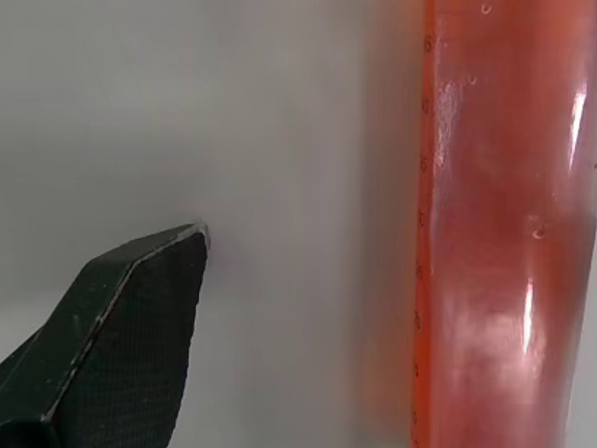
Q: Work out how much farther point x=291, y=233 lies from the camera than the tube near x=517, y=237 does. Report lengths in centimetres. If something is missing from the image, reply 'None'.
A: 2
